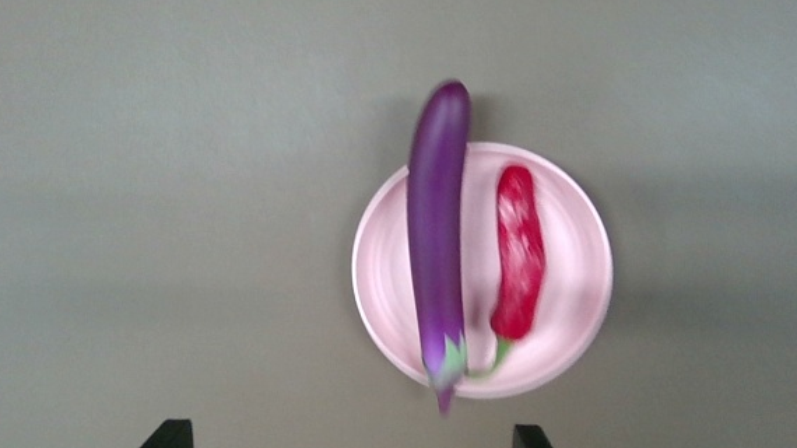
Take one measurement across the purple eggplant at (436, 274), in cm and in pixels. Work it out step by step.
True size ≈ 22.8 cm
Opposite edges: (435, 391), (440, 86)
Apparent size = √((440 - 435)² + (391 - 86)²) = 305 px
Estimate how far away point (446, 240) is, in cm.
38.6
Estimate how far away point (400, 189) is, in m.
0.423
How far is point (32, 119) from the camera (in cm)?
47.0
